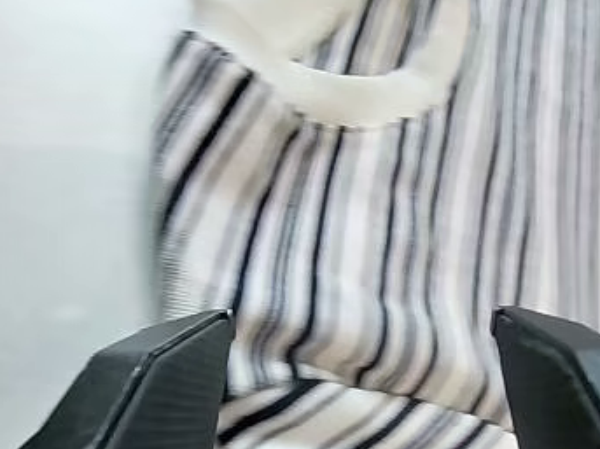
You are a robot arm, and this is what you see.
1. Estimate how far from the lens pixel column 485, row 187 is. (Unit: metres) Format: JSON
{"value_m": 0.197}
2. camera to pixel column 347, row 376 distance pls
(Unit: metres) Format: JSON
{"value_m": 0.147}
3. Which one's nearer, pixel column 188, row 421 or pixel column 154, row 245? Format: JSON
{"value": "pixel column 188, row 421"}
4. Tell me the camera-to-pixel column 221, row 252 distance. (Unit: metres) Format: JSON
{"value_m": 0.148}
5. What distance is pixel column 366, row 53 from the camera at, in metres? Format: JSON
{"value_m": 0.197}
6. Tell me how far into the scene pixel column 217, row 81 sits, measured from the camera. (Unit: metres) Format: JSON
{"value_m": 0.163}
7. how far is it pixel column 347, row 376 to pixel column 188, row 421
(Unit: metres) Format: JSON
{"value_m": 0.073}
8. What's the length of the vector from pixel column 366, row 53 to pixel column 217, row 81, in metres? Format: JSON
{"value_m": 0.061}
